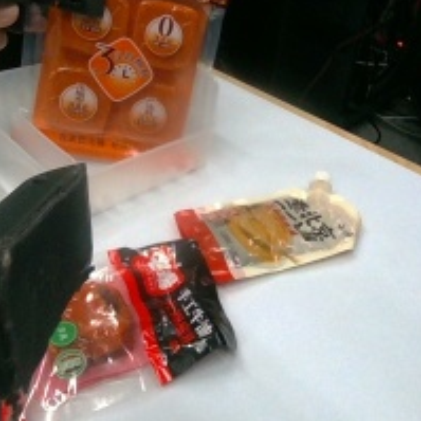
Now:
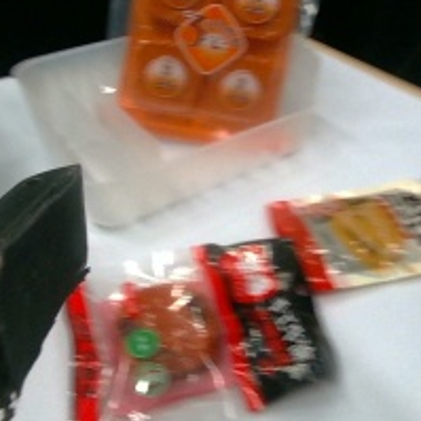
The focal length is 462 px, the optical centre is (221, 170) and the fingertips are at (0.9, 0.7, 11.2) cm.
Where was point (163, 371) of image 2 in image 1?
[82, 356]
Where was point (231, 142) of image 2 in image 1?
[141, 159]
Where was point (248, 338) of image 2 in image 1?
[160, 324]
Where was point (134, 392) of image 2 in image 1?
[56, 376]
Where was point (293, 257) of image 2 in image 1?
[199, 255]
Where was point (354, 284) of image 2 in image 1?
[250, 275]
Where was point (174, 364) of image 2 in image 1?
[92, 350]
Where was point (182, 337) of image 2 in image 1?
[100, 327]
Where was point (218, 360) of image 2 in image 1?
[133, 344]
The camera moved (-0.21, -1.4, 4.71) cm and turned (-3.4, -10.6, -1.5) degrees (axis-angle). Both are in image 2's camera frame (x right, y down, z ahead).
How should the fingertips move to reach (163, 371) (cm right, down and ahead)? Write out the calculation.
Same point in image 1: (82, 356)
Lens distortion: small
Corrected for the turn = (82, 356) rotated by (3.4, 10.6, 1.5) degrees = (169, 316)
Disparity in y = 316 − 371 = -55 px
Pixels from centre = 316 − 170 = 146 px
Depth = (focal length × move down − pixels from centre × move ahead) ÷ disparity = (462 × (-1.4) − 146 × 4.71) ÷ (-55) = (-646.8 − 687.66) ÷ (-55) = -1334.46 ÷ (-55) = 24.3 cm
Right of the camera = (x − centre x) × depth ÷ focal length = (163 − 221) × 24.3 ÷ 462 = -3.1 cm
Down from the camera = (y − centre y) × depth ÷ focal length = (371 − 170) × 24.3 ÷ 462 = 10.6 cm
Offset = (right, down, depth) − fingertips = (-3.1, 10.6, 24.3) − (0.9, 0.7, 11.2) = (-4.0, 9.9, 13.1) cm
Is that point where the fingertips would close? no
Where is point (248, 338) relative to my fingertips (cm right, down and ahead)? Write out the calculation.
Same point in image 1: (160, 324)
Lens distortion: small
Corrected for the turn = (160, 324) rotated by (3.4, 10.6, 1.5) degrees = (243, 292)
Disparity in y = 292 − 338 = -46 px
Pixels from centre = 292 − 170 = 122 px
Depth = (focal length × move down − pixels from centre × move ahead) ÷ disparity = (462 × (-1.4) − 122 × 4.71) ÷ (-46) = (-646.8 − 574.62) ÷ (-46) = -1221.42 ÷ (-46) = 26.6 cm
Right of the camera = (x − centre x) × depth ÷ focal length = (248 − 221) × 26.6 ÷ 462 = 1.6 cm
Down from the camera = (y − centre y) × depth ÷ focal length = (338 − 170) × 26.6 ÷ 462 = 9.7 cm
Offset = (right, down, depth) − fingertips = (1.6, 9.7, 26.6) − (0.9, 0.7, 11.2) = (0.7, 9.0, 15.4) cm
Is that point where the fingertips would close? no
